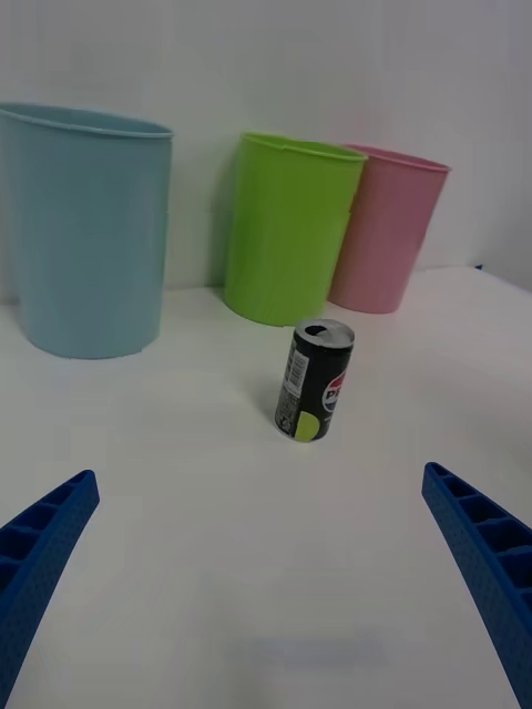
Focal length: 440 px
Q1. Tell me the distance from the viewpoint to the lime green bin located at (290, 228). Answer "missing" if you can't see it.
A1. I'd say 52.9 centimeters.

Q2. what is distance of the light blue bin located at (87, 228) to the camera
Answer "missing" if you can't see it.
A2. Roughly 38.7 centimeters.

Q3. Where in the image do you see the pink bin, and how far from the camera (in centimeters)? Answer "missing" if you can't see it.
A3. (388, 228), 61.7 centimeters

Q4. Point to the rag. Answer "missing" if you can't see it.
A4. missing

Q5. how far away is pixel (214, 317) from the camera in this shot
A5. The depth is 59.1 centimeters.

